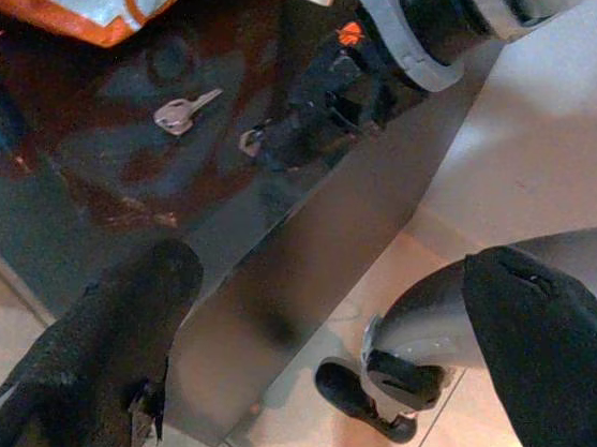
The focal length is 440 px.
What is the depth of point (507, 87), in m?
0.563
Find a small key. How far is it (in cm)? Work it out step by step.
Location: (173, 118)
Endpoints: (162, 128), (216, 89)
Apparent span = sqrt((216 - 162)^2 + (128 - 89)^2) = 67 px
Real span: about 4.9 cm
Distance = focal length * real span / apparent span = 440 * 4.9 / 67 = 32.2 cm
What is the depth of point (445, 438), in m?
0.687
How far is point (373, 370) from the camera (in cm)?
42.2
